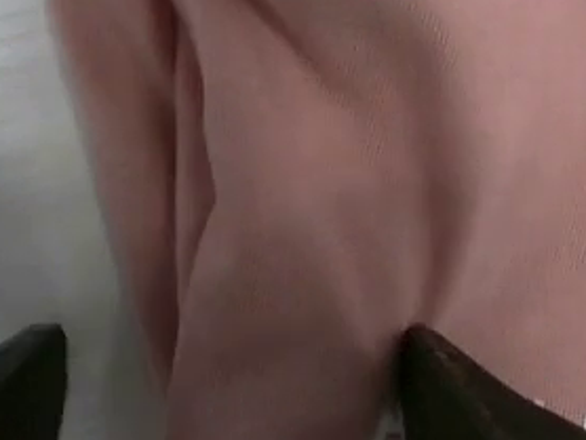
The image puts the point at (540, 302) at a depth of 14cm.
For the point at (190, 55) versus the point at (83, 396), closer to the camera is the point at (190, 55).
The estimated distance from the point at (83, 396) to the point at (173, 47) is 7cm.
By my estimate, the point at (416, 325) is 14cm from the camera.
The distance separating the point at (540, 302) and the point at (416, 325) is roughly 2cm.
